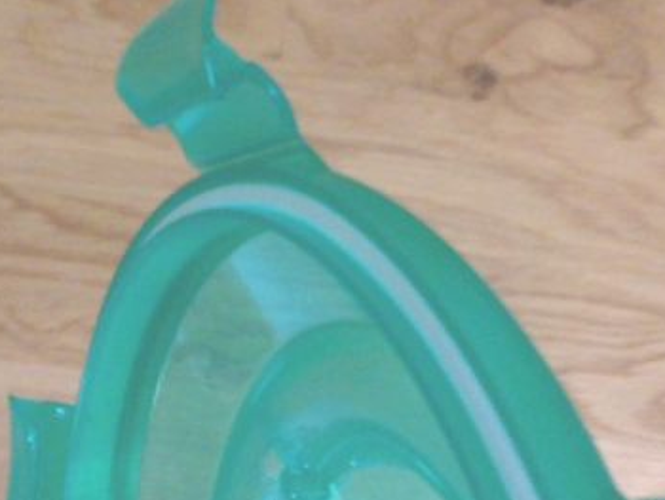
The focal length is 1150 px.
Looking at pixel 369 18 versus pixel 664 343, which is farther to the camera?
pixel 664 343

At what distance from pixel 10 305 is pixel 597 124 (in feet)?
0.634

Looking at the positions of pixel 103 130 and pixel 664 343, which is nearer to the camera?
pixel 103 130

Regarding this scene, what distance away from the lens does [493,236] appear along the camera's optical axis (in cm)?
37.6

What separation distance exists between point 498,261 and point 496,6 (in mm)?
82

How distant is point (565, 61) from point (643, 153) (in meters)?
0.042

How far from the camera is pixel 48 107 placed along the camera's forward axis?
0.336m

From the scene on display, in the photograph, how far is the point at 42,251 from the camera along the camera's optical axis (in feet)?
1.133

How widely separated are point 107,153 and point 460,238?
0.116 metres

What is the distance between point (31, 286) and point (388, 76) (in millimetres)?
126

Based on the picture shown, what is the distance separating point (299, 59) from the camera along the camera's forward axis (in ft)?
1.144

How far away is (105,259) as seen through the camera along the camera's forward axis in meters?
0.350

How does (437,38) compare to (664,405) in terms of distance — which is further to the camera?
(664,405)

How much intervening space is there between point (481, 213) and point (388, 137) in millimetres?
41

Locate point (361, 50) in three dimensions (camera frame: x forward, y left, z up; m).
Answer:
(0.352, -0.009, 0.061)

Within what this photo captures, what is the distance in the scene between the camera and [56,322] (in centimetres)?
35.1

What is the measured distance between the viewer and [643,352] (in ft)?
1.309

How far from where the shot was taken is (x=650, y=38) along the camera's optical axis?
37.1 cm

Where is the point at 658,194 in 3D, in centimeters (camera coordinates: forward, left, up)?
(38.6, -10.8, 1.8)

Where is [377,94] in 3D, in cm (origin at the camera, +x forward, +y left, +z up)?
(35.6, -1.4, 4.8)

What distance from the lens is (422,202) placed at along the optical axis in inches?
14.50
